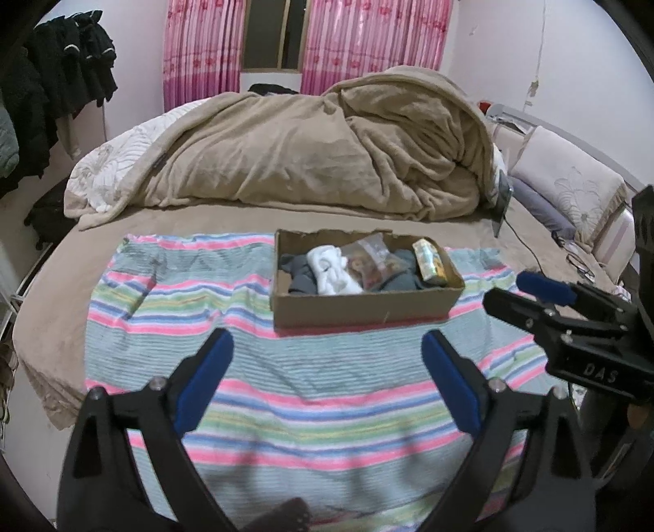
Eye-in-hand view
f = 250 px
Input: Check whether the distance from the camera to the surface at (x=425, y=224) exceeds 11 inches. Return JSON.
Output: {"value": true}
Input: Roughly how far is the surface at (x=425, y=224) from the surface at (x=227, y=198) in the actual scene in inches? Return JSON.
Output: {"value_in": 19.7}
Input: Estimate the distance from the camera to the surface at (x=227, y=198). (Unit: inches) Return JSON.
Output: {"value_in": 21.5}
